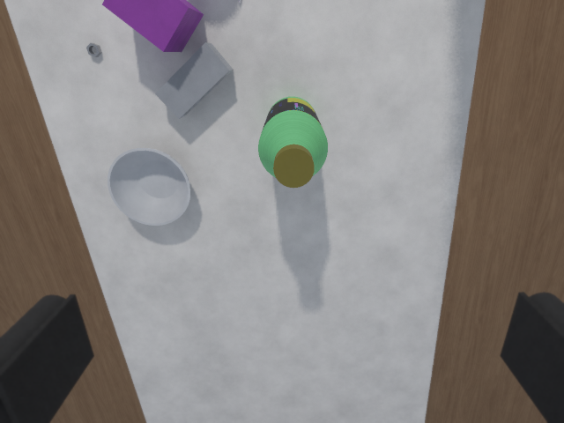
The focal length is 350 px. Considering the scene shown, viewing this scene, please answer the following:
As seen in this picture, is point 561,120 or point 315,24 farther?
point 561,120

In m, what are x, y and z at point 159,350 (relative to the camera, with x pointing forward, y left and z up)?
(0.586, 0.205, -0.232)

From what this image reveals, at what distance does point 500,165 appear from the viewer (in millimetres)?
1315

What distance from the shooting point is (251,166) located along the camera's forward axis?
0.454 metres

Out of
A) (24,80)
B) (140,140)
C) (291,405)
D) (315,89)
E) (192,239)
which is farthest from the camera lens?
(24,80)

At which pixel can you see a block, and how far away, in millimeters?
(194, 80), 383 millimeters

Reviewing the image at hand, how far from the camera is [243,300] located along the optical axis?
54.1 centimetres

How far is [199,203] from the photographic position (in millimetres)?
476

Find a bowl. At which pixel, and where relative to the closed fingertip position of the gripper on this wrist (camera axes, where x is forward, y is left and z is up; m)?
(149,186), offset (0.371, 0.178, 0.063)

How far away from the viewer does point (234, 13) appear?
38.3cm

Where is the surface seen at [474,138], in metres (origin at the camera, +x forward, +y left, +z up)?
(1.277, -0.700, 0.264)

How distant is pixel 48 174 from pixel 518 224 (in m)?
1.871

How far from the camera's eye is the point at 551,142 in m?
1.277

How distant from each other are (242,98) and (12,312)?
6.006 feet

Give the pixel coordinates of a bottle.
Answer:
(293,135)

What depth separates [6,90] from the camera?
48.72 inches

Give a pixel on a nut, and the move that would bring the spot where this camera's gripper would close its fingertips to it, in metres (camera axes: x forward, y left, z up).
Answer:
(91,52), offset (0.306, 0.219, 0.210)

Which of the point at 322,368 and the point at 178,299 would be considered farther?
the point at 322,368

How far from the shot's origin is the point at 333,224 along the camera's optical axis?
0.485 metres

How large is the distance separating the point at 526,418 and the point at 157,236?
2291 millimetres

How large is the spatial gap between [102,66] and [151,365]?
47.3 centimetres
